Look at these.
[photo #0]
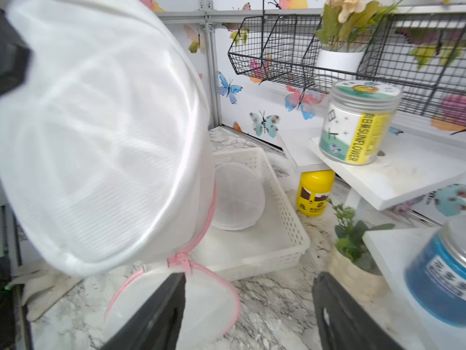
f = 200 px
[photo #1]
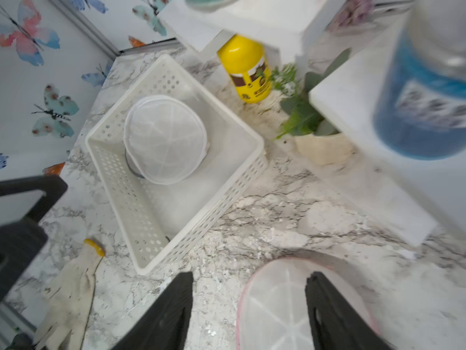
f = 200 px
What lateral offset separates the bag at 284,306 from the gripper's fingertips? Roughly 4.2 centimetres to the right.
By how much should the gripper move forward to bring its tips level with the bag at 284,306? It's 6.6 centimetres.
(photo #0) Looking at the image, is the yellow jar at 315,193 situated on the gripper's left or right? I'm going with right.
